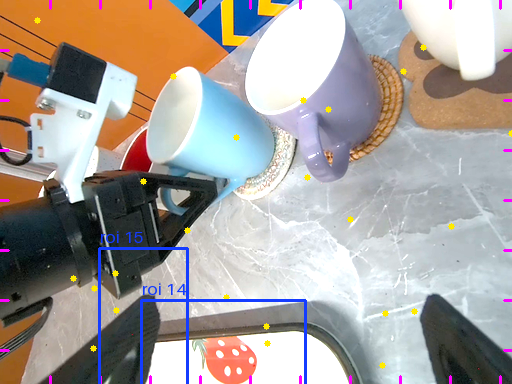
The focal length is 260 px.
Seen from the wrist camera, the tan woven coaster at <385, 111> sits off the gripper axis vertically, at 2.0 cm up.
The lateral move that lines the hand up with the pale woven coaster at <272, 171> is 1.9 cm left.
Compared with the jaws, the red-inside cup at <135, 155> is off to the left.
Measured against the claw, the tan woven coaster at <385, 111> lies right.
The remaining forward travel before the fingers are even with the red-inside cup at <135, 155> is 23.0 cm.
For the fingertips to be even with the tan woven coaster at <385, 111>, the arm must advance 15.6 cm.
